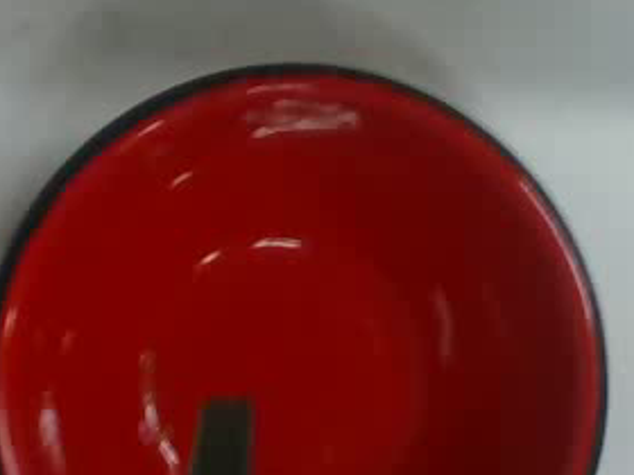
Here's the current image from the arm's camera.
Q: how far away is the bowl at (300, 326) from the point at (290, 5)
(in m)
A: I get 0.097m.
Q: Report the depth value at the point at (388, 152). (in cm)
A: The point at (388, 152) sits about 36.5cm away.
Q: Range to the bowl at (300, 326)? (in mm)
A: Looks like 393mm.
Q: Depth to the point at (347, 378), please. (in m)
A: It's 0.394m away.
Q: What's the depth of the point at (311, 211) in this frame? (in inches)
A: I'd estimate 15.3in.
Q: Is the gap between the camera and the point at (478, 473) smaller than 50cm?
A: yep
